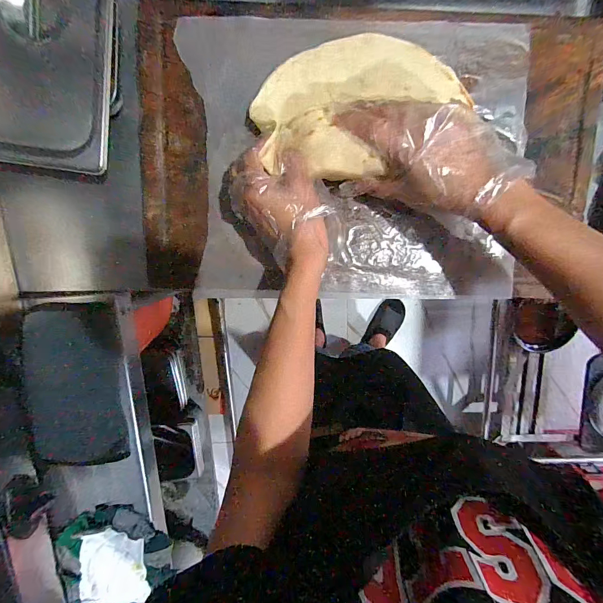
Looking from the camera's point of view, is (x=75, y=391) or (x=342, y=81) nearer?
(x=342, y=81)

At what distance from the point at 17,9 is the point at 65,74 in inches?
2.95

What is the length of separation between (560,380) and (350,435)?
4.437ft

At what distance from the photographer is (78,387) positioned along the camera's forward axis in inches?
19.07

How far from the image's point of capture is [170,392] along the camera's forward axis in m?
0.908

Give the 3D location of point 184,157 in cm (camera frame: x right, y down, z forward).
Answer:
(-12.8, -15.8, 36.3)

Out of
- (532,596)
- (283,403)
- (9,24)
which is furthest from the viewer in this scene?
(9,24)

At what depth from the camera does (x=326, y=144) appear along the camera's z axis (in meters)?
0.319

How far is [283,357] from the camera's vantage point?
1.003ft

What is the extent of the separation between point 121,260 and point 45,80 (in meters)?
0.215

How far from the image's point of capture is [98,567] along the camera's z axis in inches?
19.31

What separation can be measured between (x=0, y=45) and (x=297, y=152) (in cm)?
33.9

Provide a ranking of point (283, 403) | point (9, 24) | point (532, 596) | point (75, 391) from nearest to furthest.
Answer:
point (532, 596) < point (283, 403) < point (9, 24) < point (75, 391)

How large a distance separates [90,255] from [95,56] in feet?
0.762

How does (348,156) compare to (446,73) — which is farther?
(446,73)

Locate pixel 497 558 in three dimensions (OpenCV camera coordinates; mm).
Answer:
(110, 144, 185)

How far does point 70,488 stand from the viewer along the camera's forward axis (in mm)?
488

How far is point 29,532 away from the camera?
432 mm

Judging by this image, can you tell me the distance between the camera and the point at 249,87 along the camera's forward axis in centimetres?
35.6

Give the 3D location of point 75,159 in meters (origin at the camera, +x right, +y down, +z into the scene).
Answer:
(-0.244, -0.153, 0.355)

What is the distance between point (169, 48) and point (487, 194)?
0.355 metres

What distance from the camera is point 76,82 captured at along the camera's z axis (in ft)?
1.159

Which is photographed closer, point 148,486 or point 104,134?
point 104,134
